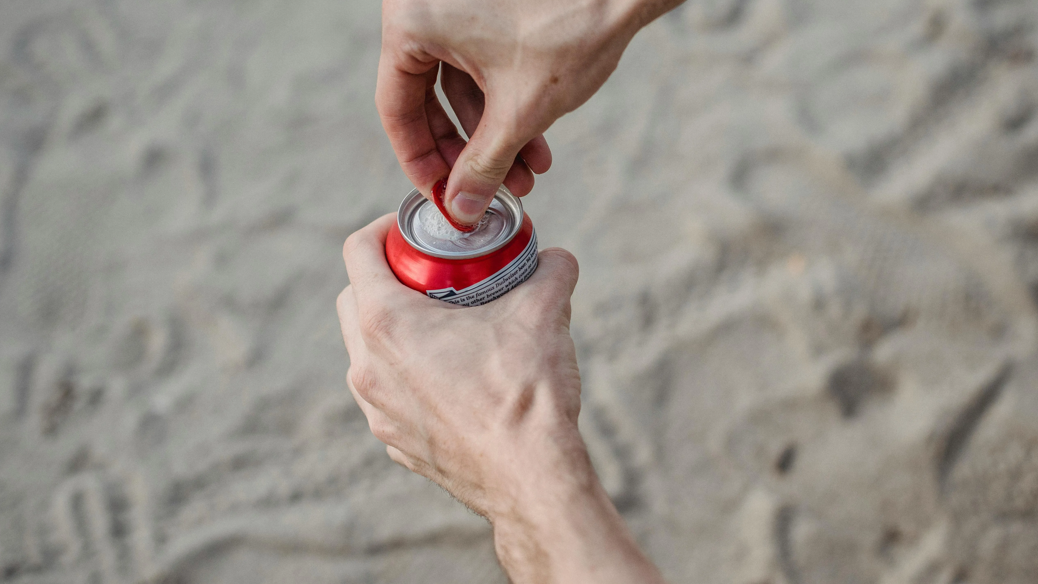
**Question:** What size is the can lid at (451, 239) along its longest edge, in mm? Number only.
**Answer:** 52

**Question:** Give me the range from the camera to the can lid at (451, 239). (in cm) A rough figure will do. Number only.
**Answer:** 43

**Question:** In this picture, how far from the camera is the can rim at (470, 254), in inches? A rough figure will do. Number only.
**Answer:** 16

